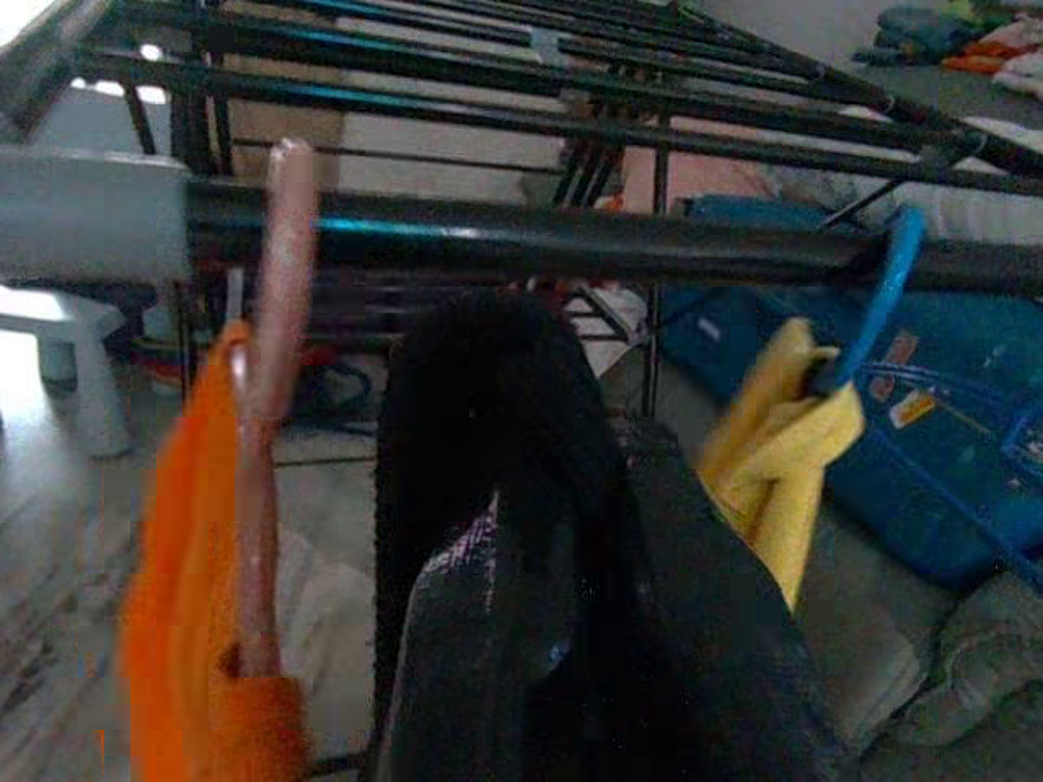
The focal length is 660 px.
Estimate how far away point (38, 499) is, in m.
1.027
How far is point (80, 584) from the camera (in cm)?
91.9
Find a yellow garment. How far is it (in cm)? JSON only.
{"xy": [761, 463], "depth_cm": 22.5}
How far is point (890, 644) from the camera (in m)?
0.610
